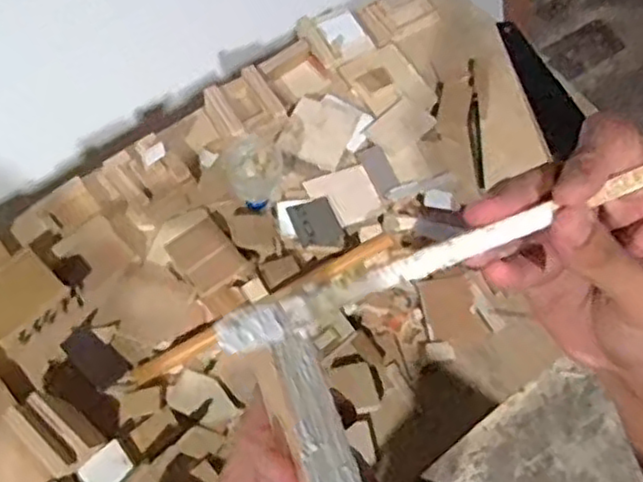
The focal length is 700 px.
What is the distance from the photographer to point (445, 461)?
149.9cm

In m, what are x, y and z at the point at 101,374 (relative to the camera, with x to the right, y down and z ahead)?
(-0.236, 0.143, 0.741)

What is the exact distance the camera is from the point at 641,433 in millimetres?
374

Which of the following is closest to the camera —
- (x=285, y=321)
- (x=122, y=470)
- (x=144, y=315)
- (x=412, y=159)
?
(x=285, y=321)

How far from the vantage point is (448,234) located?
0.852 meters

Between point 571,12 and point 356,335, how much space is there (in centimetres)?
163.4

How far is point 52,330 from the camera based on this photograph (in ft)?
2.476

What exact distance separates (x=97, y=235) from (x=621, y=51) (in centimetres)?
167.4

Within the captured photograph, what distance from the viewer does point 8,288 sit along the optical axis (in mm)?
745

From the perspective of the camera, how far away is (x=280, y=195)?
880mm

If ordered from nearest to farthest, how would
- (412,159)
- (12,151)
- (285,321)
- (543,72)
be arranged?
1. (285,321)
2. (412,159)
3. (543,72)
4. (12,151)

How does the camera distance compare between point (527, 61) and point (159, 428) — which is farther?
point (527, 61)

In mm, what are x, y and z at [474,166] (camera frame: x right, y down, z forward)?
(197, -96, 917)

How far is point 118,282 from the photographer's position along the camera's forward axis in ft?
2.584

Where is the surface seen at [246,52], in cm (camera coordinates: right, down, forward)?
(-15.1, -37.8, 140.2)

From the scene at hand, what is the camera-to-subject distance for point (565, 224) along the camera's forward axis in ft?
0.931

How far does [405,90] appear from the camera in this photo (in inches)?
37.54

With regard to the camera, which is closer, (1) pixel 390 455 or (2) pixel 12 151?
(1) pixel 390 455

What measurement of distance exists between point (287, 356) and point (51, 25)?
1.313m

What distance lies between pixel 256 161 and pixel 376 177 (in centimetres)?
16.3

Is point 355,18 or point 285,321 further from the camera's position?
point 355,18

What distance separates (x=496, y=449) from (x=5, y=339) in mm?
1122

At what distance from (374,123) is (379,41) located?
0.480 feet
